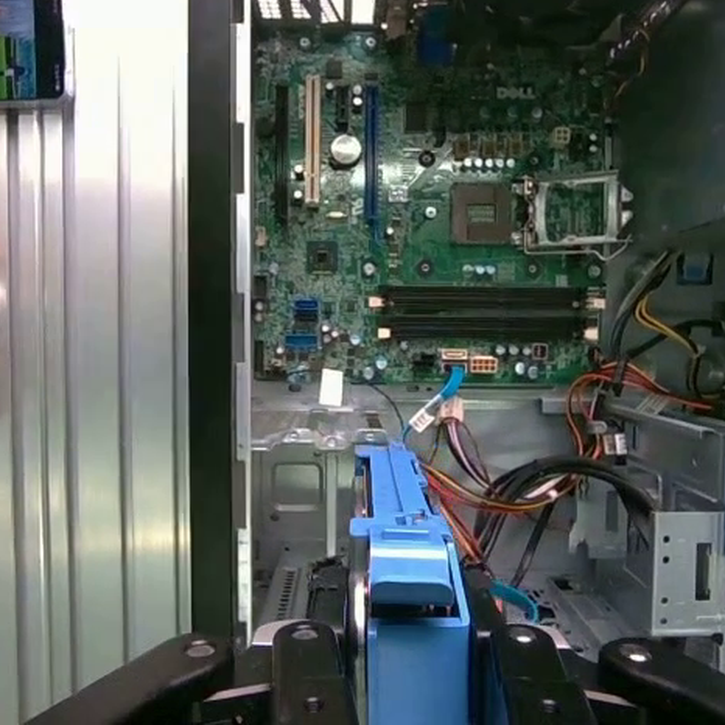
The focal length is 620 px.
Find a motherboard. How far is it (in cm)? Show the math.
Location: (437, 226)
Endpoints: (436, 381), (439, 37)
Size in pixels = sqrt((439 - 436)^2 + (381 - 37)^2) = 344 px
True size ≈ 22.9 cm
Depth = focal length * true size / size in pixels = 620 * 22.9 / 344 = 41.3 cm
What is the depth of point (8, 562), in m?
0.452
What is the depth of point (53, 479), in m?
0.450
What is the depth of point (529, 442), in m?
0.444
